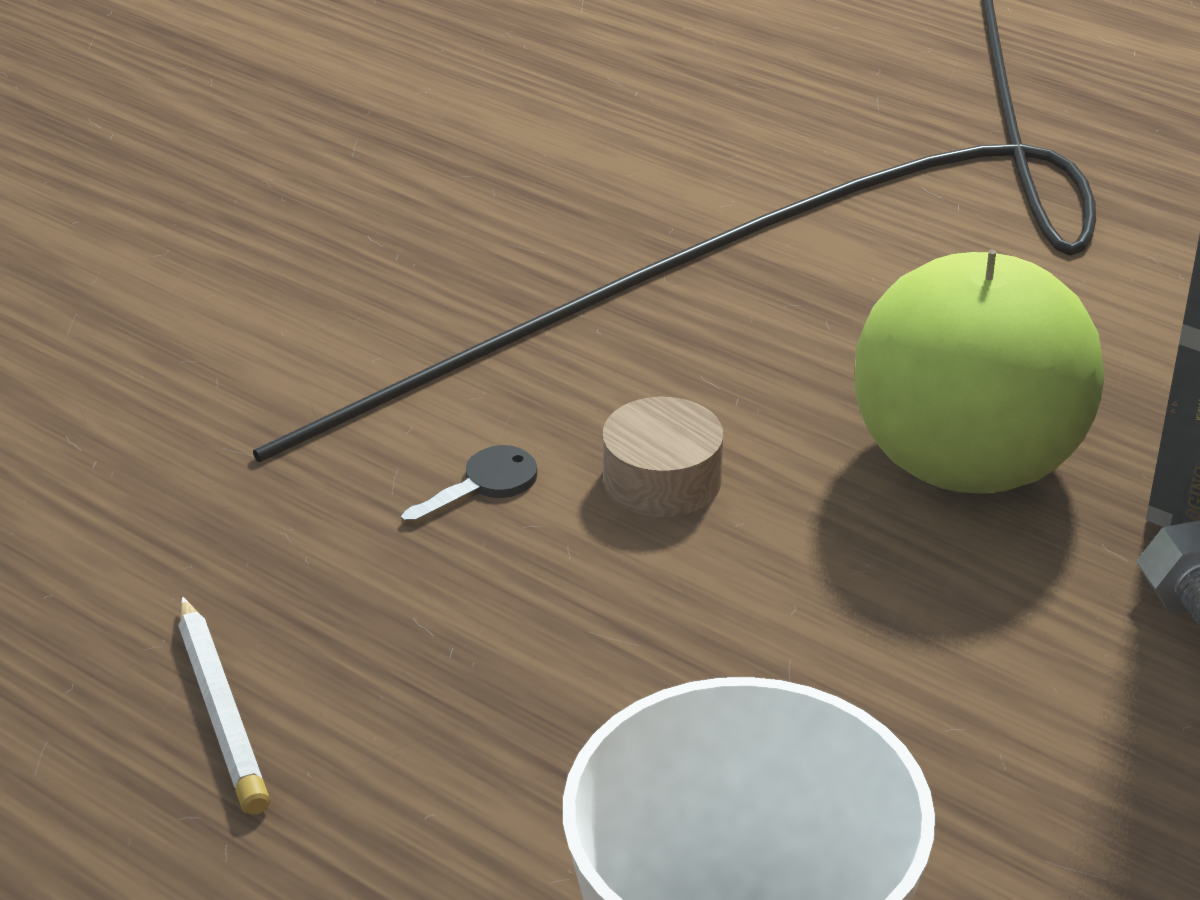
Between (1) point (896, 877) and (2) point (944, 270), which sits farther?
(2) point (944, 270)

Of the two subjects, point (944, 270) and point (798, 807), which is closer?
point (798, 807)

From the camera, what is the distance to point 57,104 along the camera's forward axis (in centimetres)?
96.3

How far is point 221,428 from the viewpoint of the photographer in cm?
77.9

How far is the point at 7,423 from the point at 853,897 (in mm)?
371

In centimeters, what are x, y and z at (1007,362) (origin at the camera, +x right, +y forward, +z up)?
(12.9, 69.6, 2.8)

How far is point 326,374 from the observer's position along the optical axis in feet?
2.64

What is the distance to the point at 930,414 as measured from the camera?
70.5 centimetres

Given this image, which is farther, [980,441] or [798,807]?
[980,441]

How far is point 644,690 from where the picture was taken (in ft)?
2.21

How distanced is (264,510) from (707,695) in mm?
235

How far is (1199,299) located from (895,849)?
0.23 meters

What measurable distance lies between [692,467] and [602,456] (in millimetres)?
47

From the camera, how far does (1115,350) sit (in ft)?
2.66

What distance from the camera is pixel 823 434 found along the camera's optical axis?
0.77 meters

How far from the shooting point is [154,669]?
26.90 inches

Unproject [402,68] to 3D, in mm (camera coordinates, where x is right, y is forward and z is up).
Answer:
(-89, 986, 171)
